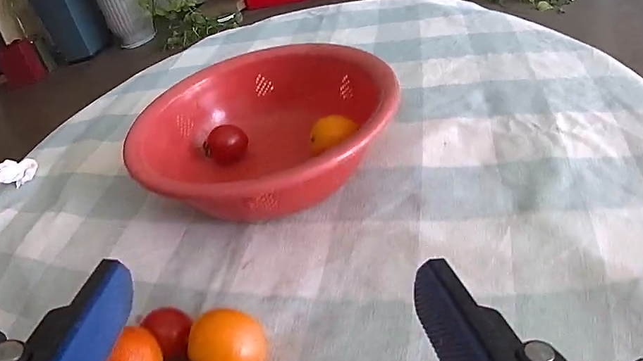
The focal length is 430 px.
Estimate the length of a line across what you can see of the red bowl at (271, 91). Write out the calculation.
Actual size ≈ 17.8 cm
Edges: (126, 168), (398, 102)
Apparent size = sqrt((398 - 126)^2 + (168 - 102)^2) = 280 px
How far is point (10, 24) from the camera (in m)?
2.721
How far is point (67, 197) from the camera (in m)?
0.378
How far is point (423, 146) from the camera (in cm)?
30.2
